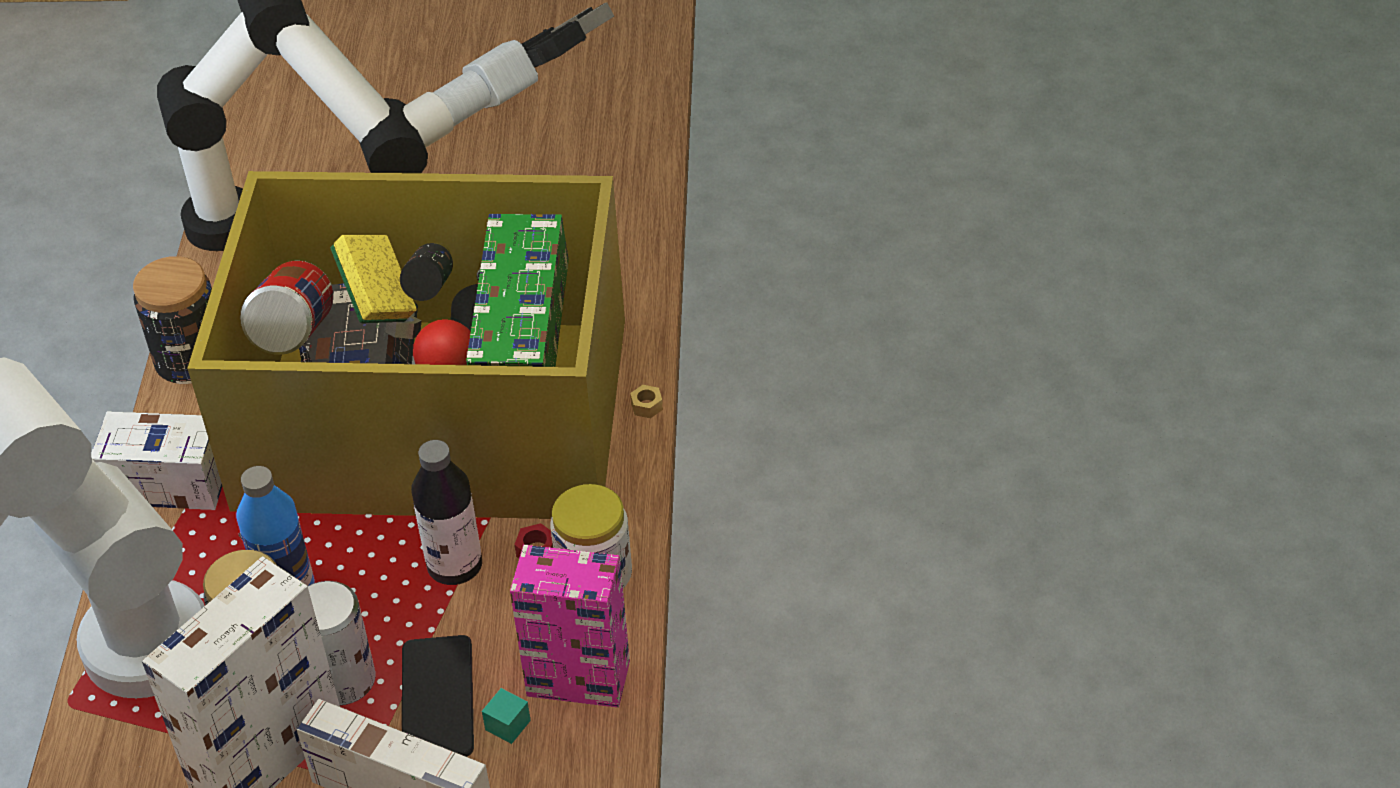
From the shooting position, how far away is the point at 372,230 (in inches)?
94.48

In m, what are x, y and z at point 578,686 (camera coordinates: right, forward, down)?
(-0.119, 2.109, 0.285)

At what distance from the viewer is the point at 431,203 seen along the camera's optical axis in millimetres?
2365

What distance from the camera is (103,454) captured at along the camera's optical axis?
7.471ft

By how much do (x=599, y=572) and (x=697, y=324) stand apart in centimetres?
138.7

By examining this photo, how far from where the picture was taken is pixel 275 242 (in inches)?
95.36

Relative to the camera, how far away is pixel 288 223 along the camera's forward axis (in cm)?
240.0

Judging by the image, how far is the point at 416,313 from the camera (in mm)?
2381

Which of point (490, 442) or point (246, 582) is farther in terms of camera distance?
point (490, 442)

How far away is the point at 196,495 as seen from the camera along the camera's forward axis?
2.303 metres

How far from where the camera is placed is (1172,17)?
3876 mm

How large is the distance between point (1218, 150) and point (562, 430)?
1807mm

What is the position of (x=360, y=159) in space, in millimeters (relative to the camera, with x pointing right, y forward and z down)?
(-426, 2711, -294)

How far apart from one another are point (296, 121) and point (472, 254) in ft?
1.567

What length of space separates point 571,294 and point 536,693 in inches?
20.49

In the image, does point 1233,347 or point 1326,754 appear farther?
point 1233,347

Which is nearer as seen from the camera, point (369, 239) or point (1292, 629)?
point (369, 239)

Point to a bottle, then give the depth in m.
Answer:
[426, 271], 2.257 m

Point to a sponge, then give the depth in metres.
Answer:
(372, 278), 2.255 metres
